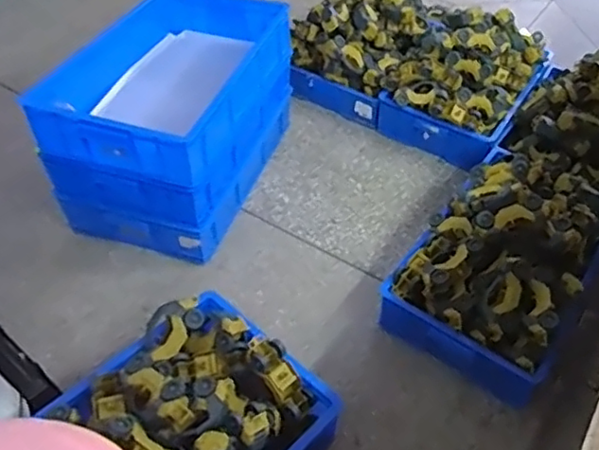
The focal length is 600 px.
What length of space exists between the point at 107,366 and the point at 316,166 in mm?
851

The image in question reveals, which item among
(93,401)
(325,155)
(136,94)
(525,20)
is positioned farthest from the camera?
(525,20)

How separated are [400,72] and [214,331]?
1.008 m

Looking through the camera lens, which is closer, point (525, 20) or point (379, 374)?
point (379, 374)

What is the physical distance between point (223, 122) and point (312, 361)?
597 mm

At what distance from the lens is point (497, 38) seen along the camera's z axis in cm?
183.8

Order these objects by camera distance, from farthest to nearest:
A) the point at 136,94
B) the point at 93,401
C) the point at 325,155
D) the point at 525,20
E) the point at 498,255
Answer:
the point at 525,20 → the point at 325,155 → the point at 136,94 → the point at 498,255 → the point at 93,401

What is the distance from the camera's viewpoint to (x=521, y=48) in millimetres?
1860

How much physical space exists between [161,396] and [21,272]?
701mm

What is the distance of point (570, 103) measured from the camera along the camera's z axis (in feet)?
5.264

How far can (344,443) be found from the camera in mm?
1242

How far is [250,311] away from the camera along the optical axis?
1.494 meters

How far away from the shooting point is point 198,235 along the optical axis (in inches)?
58.88

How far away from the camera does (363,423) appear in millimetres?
1270

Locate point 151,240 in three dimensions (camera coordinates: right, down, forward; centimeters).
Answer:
(-36.1, 3.5, 157.1)

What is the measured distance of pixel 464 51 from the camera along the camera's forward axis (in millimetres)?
1802

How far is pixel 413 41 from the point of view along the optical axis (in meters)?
2.048

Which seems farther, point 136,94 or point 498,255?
point 136,94

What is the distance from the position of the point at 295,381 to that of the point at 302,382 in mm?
13

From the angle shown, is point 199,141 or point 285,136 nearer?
point 199,141

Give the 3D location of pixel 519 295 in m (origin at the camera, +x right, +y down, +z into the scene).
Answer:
(0.456, 0.146, 1.198)

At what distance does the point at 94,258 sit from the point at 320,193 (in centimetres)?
61.0

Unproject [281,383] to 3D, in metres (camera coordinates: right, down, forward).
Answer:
(-0.031, 0.304, 1.194)
